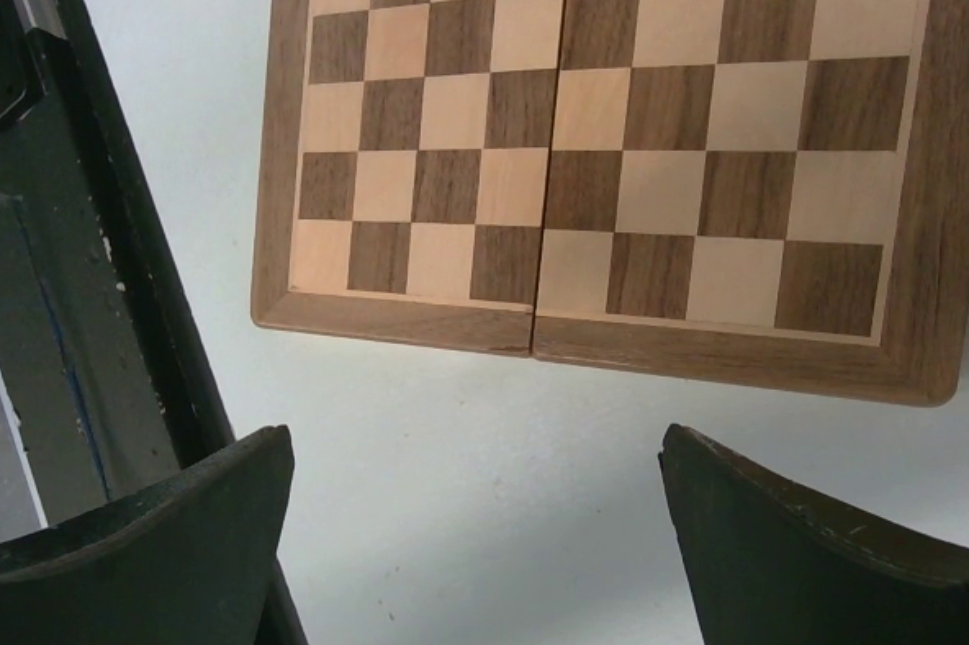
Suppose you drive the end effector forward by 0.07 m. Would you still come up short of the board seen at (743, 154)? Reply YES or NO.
YES.
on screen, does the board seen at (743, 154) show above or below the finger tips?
Above.
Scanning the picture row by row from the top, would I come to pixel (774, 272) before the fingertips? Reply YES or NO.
YES.
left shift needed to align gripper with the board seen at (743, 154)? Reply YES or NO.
NO.
